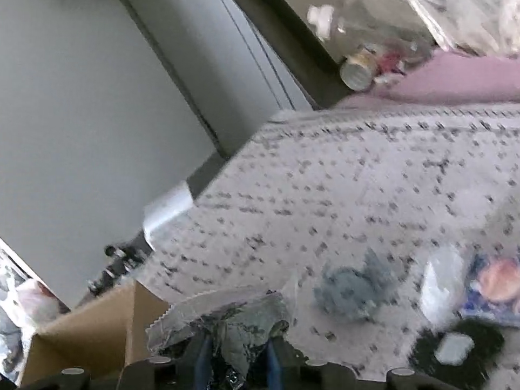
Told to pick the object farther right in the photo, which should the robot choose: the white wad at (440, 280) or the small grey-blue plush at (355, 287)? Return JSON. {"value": "the white wad"}
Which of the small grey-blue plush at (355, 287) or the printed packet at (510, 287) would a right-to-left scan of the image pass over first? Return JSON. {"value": "the printed packet"}
